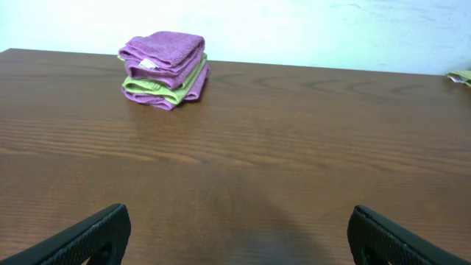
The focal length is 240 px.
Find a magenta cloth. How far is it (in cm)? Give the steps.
Location: (172, 48)
Edges: (125, 45), (196, 65)
Apparent size = sqrt((196 - 125)**2 + (65 - 45)**2) = 74 px
Physical size ~ 11.7 cm
Distance from the camera = focal length * physical size / apparent size = 240 * 11.7 / 74 = 37.9 cm
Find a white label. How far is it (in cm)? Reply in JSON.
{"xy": [146, 63], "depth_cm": 35.7}
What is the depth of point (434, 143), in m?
0.391
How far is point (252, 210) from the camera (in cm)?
27.2
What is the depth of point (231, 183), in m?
0.300
